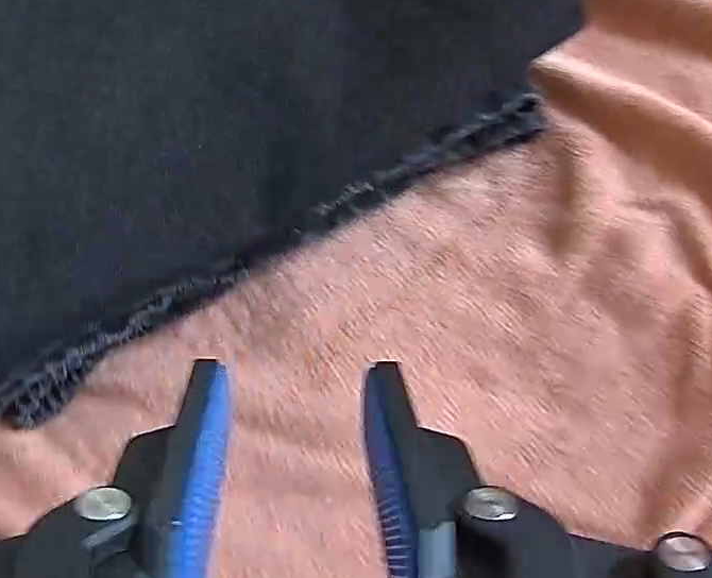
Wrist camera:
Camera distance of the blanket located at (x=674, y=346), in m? About 0.211 m.
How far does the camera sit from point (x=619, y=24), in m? About 0.275 m.
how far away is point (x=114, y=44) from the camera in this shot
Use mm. About 266 mm.
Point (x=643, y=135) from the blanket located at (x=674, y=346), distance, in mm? About 89 mm.
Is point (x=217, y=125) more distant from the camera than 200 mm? Yes.
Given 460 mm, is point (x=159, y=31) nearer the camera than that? Yes.
